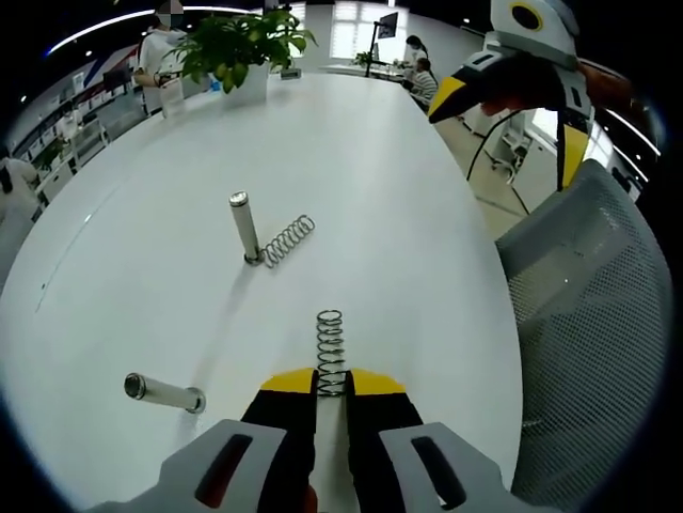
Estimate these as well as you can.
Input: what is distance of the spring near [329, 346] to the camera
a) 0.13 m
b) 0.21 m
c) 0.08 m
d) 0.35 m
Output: a
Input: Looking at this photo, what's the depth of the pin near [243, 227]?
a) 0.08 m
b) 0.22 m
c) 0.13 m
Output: c
